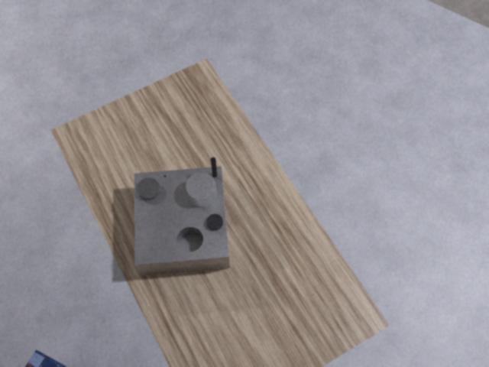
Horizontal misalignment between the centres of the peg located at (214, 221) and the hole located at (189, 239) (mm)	50 mm
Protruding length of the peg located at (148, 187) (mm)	9 mm
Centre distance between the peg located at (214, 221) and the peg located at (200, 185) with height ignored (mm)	60 mm
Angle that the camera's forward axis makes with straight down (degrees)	26°
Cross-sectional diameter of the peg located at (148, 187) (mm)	40 mm
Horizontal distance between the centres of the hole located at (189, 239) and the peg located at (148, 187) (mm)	118 mm
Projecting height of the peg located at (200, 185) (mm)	30 mm
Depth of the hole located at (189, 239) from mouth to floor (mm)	34 mm
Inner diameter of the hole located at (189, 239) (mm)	45 mm
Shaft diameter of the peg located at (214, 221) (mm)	28 mm
